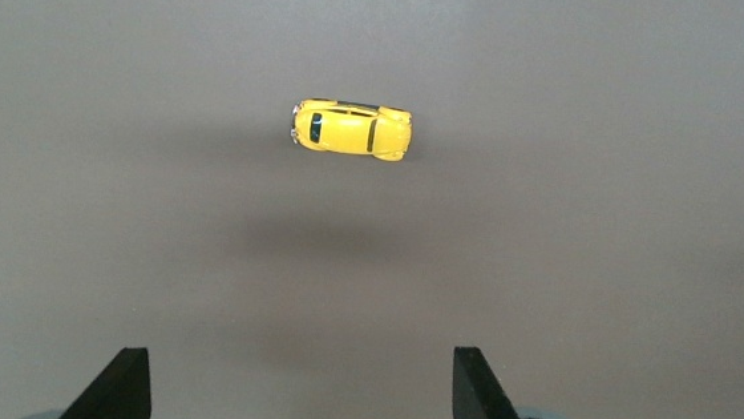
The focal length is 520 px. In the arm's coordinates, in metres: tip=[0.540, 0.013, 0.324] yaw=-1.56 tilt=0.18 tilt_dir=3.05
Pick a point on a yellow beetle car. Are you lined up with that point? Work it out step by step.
Yellow beetle car: at (324, 124)
Going straight down, the gripper lands at: (330, 142)
Gap right in the picture ≈ -0.005 m
Gap up in the picture ≈ 0.016 m
Picture right, in the arm's axes = (cos(yaw), sin(yaw)) = (cos(-1.56), sin(-1.56)) = (0.011, -1.000)
Picture up, in the arm's axes = (-sin(yaw), cos(yaw)) = (1.000, 0.011)
Move = gap right × picture right + gap up × picture up = -0.005 × (0.011, -1.000) + 0.016 × (1.000, 0.011) = (0.016, 0.005) m
New position = tip + move = (0.540, 0.013) + (0.016, 0.005) = (0.556, 0.018) m
Distance to move = √(0.016² + 0.005²) = 0.017 m
Lined up (within 0.02 m)? 0.017 < 0.02, so yes
